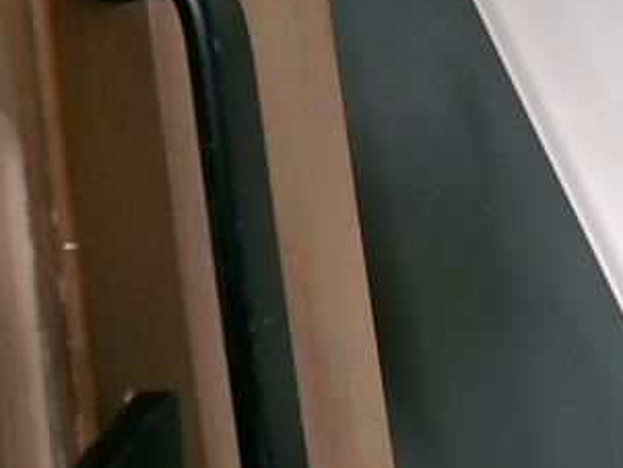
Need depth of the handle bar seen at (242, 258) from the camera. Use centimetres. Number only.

14.4

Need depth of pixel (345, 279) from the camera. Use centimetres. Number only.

24.3

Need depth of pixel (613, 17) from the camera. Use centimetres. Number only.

34.5

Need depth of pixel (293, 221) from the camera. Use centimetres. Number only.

22.3

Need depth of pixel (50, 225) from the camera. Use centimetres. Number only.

15.3

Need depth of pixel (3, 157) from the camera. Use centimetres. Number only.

15.2

